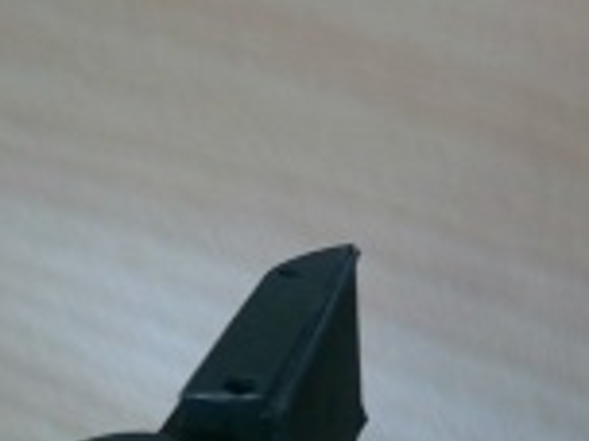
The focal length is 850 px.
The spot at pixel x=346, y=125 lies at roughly 0.211 metres from the camera.
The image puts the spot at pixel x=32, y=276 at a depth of 0.219 metres.
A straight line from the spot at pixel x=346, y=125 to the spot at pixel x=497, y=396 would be 0.077 metres long.
